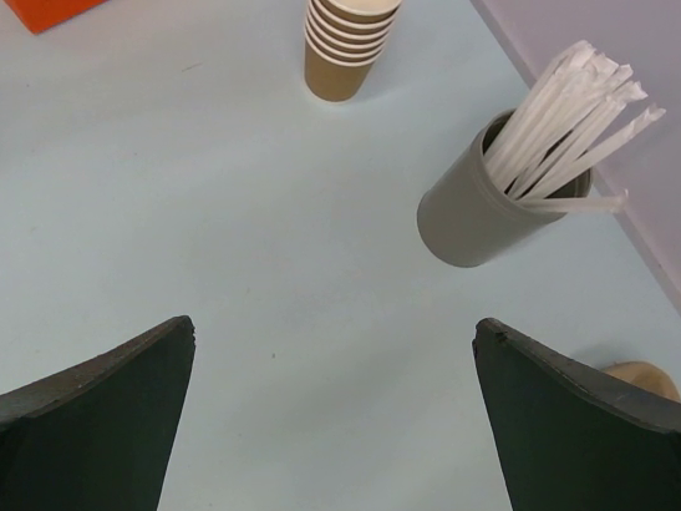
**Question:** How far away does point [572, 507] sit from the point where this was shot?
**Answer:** Somewhere near 9 centimetres.

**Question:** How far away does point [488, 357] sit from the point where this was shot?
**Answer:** Somewhere near 14 centimetres.

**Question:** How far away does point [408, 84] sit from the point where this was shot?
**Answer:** Somewhere near 61 centimetres.

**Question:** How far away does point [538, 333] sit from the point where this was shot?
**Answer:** Somewhere near 54 centimetres.

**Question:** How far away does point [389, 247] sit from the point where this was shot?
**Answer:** Somewhere near 54 centimetres.

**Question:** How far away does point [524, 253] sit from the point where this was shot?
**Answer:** Somewhere near 57 centimetres.

